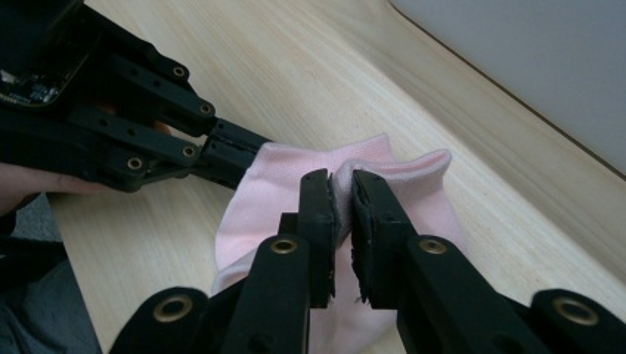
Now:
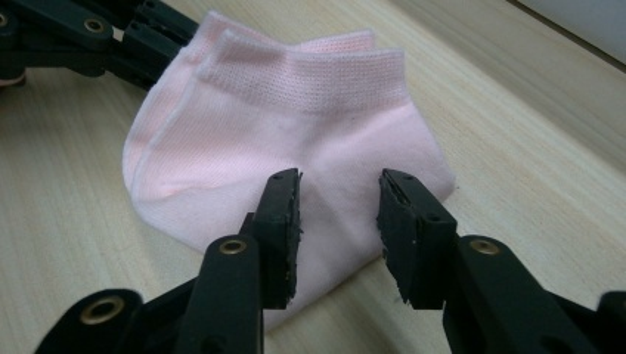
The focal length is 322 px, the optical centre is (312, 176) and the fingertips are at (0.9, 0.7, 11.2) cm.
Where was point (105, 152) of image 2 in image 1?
[186, 229]
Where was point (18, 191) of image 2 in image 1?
[123, 256]
